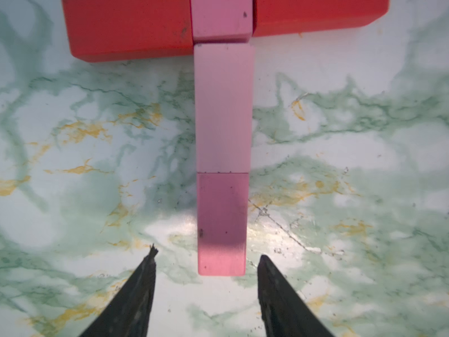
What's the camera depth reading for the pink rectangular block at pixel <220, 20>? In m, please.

The range from the camera to the pink rectangular block at pixel <220, 20> is 0.088 m.

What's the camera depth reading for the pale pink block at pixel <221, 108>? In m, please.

The range from the camera to the pale pink block at pixel <221, 108> is 0.095 m.

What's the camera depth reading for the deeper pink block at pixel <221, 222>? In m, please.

The range from the camera to the deeper pink block at pixel <221, 222> is 0.105 m.

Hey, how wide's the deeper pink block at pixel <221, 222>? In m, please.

In reality, the deeper pink block at pixel <221, 222> is 0.028 m wide.

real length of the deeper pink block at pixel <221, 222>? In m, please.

A ruler laid along the deeper pink block at pixel <221, 222> would read about 0.059 m.

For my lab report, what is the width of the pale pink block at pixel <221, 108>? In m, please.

The breadth of the pale pink block at pixel <221, 108> is about 0.029 m.

